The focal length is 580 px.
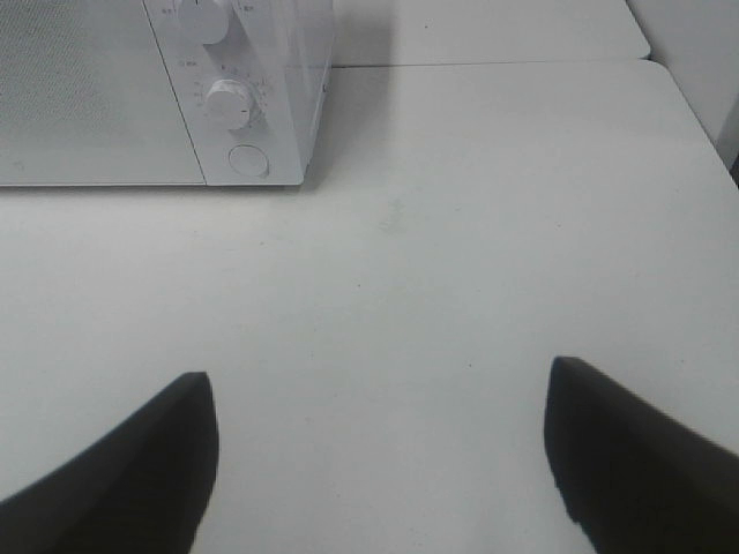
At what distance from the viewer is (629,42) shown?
0.74m

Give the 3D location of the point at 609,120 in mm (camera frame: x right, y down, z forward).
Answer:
(258, -145, 626)

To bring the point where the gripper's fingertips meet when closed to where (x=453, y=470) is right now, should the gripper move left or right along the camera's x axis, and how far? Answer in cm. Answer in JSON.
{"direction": "right", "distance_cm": 5.2}

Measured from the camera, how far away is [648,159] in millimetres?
578

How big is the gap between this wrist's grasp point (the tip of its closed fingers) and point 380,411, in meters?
0.28

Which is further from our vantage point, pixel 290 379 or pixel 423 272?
pixel 423 272

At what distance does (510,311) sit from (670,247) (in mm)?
161

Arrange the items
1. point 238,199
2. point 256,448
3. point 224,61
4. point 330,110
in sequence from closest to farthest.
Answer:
1. point 256,448
2. point 224,61
3. point 238,199
4. point 330,110

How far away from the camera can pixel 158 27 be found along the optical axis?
43.4 centimetres

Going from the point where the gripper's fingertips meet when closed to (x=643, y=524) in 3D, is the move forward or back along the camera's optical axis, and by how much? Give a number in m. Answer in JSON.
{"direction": "back", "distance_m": 0.034}

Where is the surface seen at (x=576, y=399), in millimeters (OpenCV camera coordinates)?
(38, 27, 107)

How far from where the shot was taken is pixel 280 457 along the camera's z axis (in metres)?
0.37

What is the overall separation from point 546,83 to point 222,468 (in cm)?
54.9

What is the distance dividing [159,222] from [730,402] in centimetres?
47.0

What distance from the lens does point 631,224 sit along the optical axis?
1.689 ft

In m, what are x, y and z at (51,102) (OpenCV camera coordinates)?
(-0.268, -0.128, 0.490)

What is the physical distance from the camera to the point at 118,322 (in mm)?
445

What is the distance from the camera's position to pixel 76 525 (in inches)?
2.70

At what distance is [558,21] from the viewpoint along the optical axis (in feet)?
2.58

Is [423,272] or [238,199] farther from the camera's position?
[238,199]

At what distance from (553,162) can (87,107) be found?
1.417ft

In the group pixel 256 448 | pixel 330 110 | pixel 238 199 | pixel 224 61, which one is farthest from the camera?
pixel 330 110

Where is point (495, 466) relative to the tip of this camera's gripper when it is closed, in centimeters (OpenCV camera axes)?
(7.9, 10.1, 24.2)

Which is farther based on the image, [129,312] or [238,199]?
[238,199]

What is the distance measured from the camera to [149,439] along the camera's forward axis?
9.3cm

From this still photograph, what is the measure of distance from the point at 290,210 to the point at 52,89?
0.22m

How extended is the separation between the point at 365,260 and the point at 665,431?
39.7 centimetres
